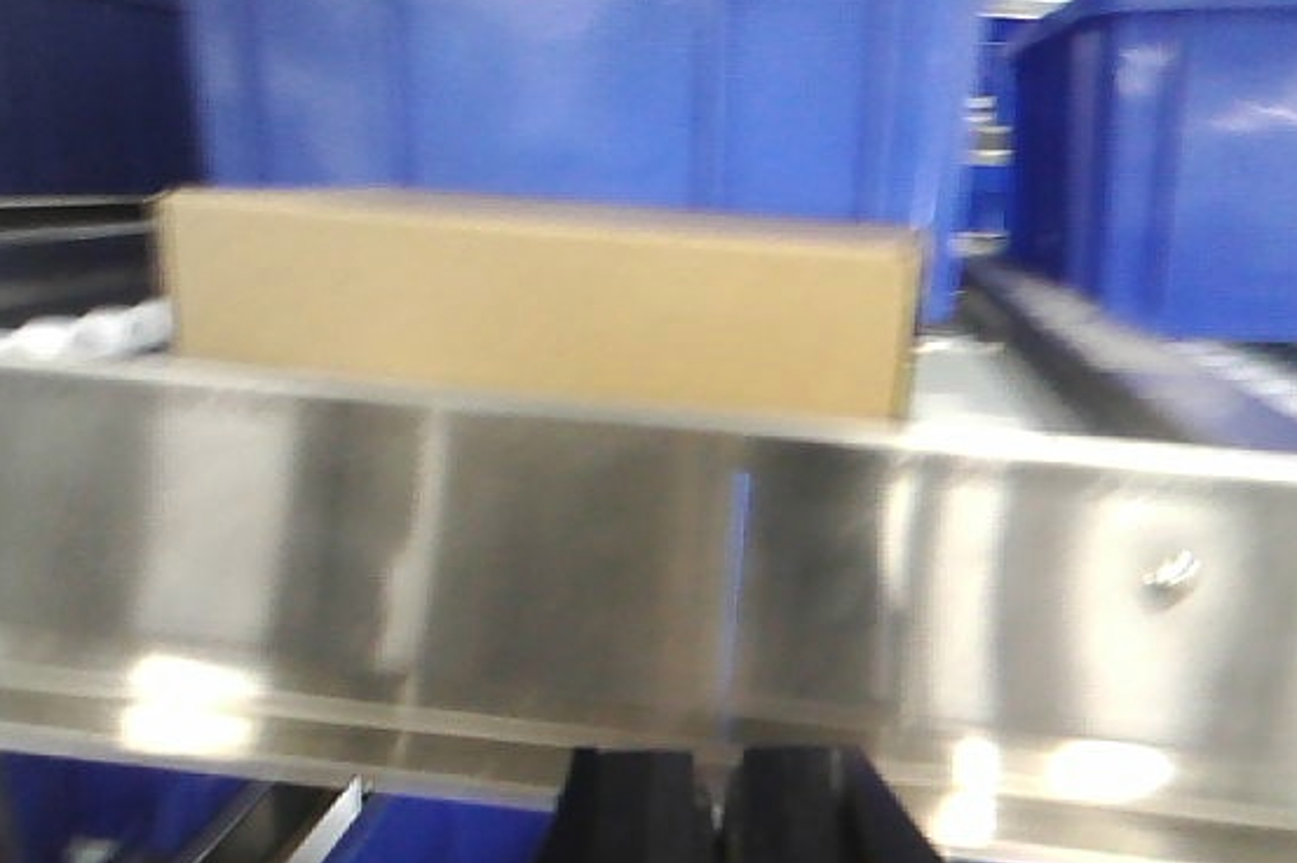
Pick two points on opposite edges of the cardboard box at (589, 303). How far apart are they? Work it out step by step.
True size ≈ 22.6 cm
Edge pixels: (161, 272), (914, 327)
Apparent size = √((914 − 161)² + (327 − 272)²) = 755 px
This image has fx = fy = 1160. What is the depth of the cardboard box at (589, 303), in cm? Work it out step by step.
Distance = focal length × true size / apparent size = 1160 × 22.6 / 755 = 34.7 cm
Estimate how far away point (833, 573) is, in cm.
25.2
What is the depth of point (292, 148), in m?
0.514
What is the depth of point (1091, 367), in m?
0.372
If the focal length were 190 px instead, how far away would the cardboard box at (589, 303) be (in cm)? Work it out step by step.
Distance = focal length × true size / apparent size = 190 × 22.6 / 755 = 5.7 cm
